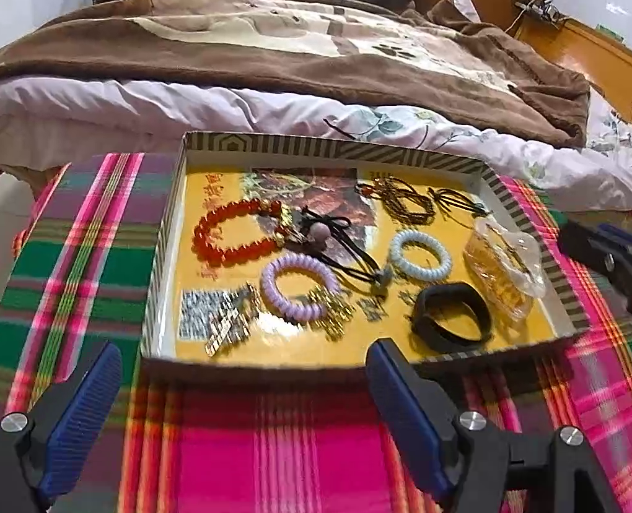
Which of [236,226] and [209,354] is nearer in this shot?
[209,354]

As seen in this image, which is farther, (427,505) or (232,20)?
(232,20)

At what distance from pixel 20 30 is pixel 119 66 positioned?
1352mm

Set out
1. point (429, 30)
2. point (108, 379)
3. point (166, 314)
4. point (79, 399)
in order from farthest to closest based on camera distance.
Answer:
point (429, 30)
point (166, 314)
point (108, 379)
point (79, 399)

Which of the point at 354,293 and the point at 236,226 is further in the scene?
the point at 236,226

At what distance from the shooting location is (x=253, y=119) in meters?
0.581

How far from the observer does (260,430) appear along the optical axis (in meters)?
0.191

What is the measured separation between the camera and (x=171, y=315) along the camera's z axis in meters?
0.227

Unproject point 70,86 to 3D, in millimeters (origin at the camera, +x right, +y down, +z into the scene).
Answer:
(-398, -286, 491)

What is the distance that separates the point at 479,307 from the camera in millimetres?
270

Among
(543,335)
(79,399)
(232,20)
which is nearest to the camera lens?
(79,399)

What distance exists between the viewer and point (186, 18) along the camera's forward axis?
29.70 inches

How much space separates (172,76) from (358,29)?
86.4 cm

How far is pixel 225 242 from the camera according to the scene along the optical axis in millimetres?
278

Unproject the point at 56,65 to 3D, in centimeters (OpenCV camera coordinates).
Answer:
(-44.0, -33.8, 49.0)

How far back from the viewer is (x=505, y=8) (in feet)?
5.431

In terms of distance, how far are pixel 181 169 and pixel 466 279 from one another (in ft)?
0.850

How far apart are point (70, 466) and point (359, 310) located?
21.3cm

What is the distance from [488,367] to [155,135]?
58.1 cm

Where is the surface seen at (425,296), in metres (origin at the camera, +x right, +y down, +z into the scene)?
(0.076, 0.027, 0.255)

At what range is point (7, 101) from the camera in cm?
45.4

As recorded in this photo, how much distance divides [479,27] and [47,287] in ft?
6.720

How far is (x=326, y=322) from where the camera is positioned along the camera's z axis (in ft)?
0.808
